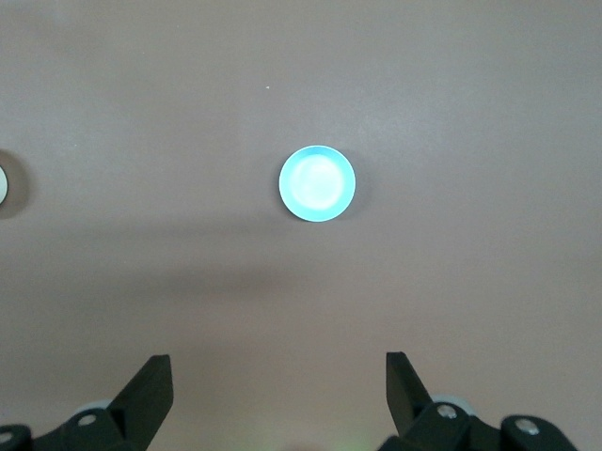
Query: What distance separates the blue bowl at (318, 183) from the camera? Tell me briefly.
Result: Roughly 24.1 in.
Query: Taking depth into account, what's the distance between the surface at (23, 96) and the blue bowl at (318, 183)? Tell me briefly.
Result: About 20.2 in apart.
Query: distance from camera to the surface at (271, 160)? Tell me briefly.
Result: Somewhere near 24.0 in.
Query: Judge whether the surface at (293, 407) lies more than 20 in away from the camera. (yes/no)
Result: yes
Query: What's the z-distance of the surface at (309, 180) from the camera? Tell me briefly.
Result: Approximately 24.0 in.
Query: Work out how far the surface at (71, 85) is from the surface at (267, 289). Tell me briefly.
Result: I get 18.6 in.
